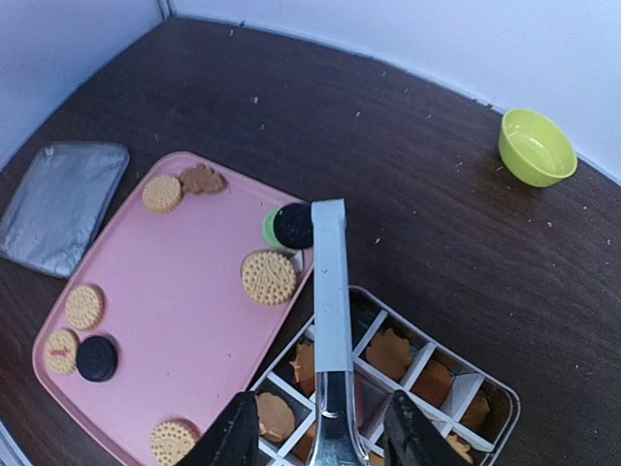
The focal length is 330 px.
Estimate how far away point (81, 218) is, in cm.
32.9
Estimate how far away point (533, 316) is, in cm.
28.3
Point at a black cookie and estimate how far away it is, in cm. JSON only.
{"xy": [95, 359], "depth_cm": 24.7}
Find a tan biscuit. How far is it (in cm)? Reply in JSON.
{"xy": [61, 345], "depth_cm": 25.4}
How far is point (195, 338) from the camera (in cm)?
27.3
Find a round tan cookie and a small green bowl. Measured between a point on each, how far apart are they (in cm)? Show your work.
Round tan cookie: at (268, 274), depth ≈ 28.4 cm
Small green bowl: at (536, 149), depth ≈ 36.8 cm
Gap in the image plane ≈ 37.0 cm
Depth gap = 36.8 − 28.4 = 8.4 cm
Straight-line distance = √(gap in the image plane² + depth gap²) = √(37.0² + 8.4²) = 37.9 cm
